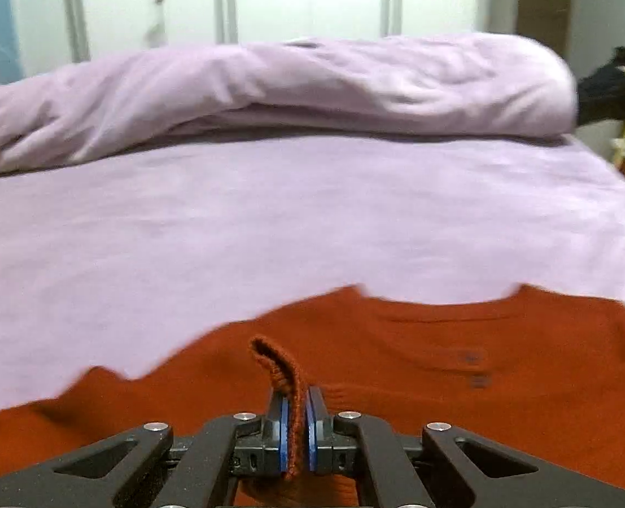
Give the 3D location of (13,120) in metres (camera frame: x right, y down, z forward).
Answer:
(-0.599, -0.296, 0.644)

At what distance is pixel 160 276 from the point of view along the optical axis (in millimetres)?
398

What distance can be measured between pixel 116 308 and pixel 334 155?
1.369 ft

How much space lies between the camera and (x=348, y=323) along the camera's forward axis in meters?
0.33

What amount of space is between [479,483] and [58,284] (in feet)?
1.48

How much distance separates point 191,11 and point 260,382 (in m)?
1.99

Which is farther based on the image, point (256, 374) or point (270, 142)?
point (270, 142)

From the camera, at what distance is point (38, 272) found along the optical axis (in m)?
0.41

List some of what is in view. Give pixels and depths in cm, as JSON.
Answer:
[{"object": "bunched purple duvet", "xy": [235, 96], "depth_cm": 68.3}, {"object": "rust-red knit button sweater", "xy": [481, 368], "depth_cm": 29.2}]

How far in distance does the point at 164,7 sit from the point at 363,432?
2.15 m

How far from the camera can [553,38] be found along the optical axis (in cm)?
252.7

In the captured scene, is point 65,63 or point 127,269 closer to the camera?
point 127,269

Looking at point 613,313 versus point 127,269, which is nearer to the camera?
point 613,313

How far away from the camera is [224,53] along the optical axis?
688mm

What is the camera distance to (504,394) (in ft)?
0.89

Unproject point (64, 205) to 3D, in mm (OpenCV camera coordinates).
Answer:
(-374, -83, 542)

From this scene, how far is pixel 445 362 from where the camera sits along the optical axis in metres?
0.30

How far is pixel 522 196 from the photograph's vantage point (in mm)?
543
